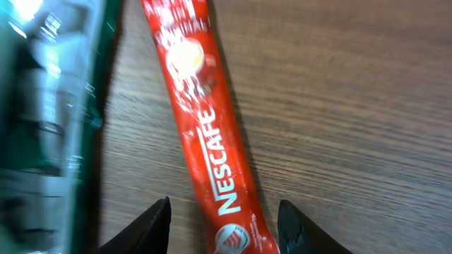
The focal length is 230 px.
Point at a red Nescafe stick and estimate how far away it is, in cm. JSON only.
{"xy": [205, 142], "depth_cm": 10.3}
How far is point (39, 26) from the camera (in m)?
0.109
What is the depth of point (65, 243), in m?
0.102
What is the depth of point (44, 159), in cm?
10.4
